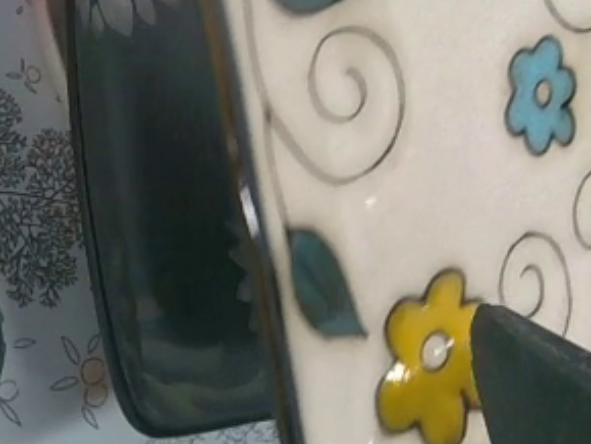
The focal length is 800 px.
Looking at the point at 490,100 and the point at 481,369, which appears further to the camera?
the point at 490,100

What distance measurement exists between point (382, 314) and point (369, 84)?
5.6 cm

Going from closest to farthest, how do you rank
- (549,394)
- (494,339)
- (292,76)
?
(549,394)
(494,339)
(292,76)

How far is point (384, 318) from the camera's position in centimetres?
20.1

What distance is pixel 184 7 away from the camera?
275 mm

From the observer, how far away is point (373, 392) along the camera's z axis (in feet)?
0.649

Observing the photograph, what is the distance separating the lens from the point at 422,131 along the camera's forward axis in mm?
207

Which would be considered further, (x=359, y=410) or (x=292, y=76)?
(x=359, y=410)

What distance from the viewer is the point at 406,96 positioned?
0.661ft

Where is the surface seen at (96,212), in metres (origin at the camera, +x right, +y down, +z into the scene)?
(-0.056, -0.003, 0.223)

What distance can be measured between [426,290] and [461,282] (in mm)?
15

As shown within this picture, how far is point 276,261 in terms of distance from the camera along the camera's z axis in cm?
17.0

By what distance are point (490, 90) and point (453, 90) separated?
17 mm

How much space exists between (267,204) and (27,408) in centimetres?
12.1

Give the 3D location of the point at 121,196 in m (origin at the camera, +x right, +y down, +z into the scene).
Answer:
(-0.052, -0.008, 0.236)

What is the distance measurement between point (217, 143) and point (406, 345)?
0.109 metres

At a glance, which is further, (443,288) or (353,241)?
(443,288)

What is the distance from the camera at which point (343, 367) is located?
0.620 feet

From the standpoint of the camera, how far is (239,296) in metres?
0.276

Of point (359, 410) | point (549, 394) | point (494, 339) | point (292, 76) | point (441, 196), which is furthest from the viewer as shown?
point (441, 196)

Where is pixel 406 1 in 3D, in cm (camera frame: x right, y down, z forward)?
(2.7, -5.5, 20.0)

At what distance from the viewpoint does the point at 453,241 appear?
0.718 ft

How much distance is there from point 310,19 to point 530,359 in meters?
0.091
